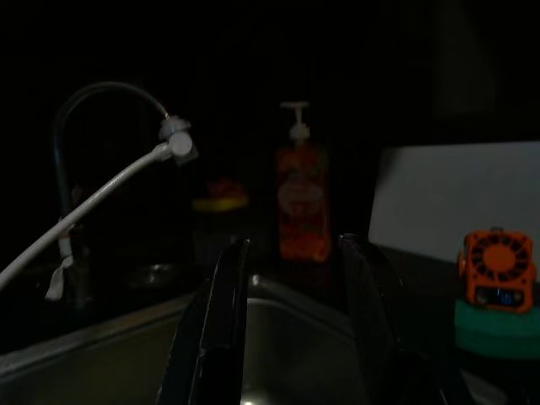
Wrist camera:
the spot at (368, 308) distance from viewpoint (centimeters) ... 8
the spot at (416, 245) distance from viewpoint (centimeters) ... 59
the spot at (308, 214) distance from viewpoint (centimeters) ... 57
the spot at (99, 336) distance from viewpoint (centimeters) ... 45
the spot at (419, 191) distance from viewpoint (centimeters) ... 60
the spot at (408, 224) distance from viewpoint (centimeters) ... 61
